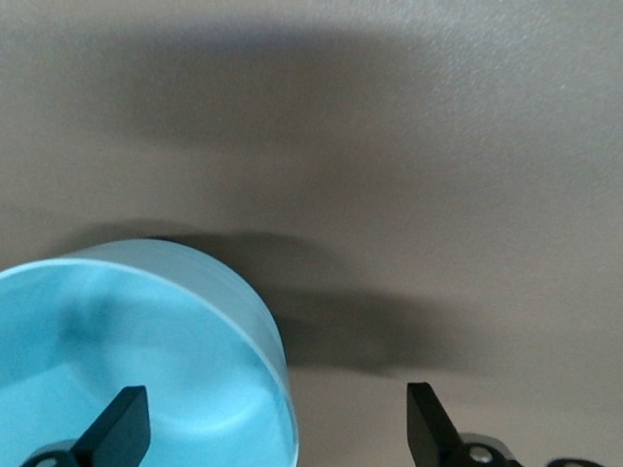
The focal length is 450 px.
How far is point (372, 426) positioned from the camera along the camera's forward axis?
0.623 feet

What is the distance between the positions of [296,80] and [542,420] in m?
0.166

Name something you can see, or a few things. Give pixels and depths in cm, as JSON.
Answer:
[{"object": "blue bowl", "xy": [111, 371], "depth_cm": 19.1}]

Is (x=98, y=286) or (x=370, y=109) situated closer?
(x=370, y=109)

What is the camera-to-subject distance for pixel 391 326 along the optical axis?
17.2cm

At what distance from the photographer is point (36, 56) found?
0.147 metres

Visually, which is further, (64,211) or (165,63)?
(64,211)

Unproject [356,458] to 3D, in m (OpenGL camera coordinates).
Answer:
(0.020, -0.100, -0.197)

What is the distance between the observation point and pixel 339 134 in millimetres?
148

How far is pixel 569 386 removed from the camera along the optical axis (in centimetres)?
17.5

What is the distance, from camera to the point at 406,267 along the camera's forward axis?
163mm

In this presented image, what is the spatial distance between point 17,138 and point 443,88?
14.9 centimetres

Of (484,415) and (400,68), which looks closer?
(400,68)

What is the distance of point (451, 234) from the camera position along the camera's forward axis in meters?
0.157

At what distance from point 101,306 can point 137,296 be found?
0.017m

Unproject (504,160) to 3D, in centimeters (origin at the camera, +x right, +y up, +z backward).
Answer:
(6.4, 2.4, -14.6)

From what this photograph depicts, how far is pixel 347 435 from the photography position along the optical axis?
19.3 centimetres

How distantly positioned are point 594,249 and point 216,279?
13.2 cm
